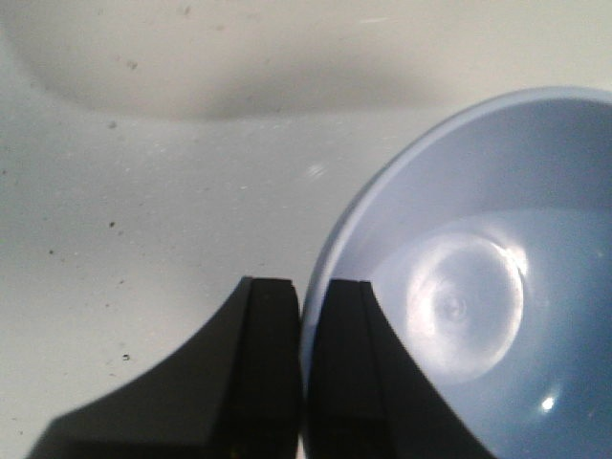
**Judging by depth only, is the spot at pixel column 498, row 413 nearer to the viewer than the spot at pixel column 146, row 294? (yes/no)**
yes

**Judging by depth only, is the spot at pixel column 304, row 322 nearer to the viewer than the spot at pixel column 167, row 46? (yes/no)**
yes

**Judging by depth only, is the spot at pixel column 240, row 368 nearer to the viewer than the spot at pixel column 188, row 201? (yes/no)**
yes

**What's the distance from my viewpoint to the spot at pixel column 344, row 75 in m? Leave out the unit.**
0.191

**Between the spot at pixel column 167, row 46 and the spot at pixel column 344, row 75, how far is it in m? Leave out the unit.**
0.070

